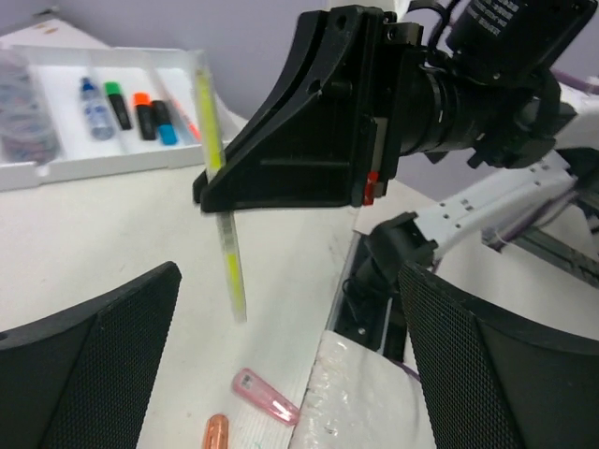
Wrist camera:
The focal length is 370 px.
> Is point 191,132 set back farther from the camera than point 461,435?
Yes
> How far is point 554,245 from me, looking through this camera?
862 mm
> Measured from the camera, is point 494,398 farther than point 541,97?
No
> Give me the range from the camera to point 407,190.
769 mm
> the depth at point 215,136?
167 mm
